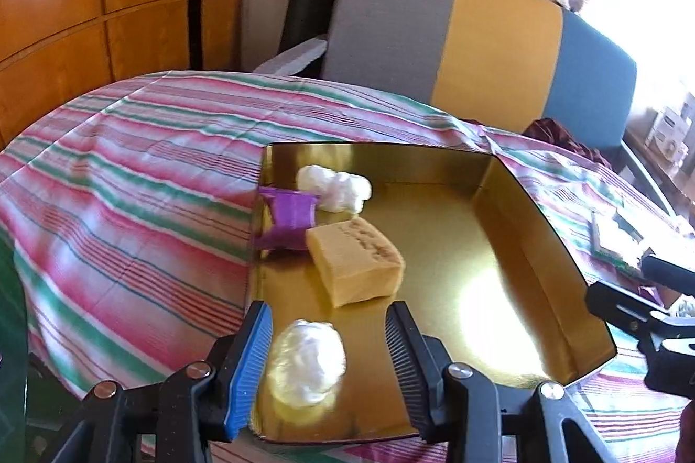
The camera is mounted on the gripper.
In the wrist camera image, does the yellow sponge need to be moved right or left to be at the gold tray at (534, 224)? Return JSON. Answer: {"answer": "right"}
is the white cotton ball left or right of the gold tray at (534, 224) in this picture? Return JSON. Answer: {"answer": "left"}
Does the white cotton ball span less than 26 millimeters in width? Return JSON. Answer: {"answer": false}
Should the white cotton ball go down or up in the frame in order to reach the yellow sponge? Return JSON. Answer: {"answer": "down"}
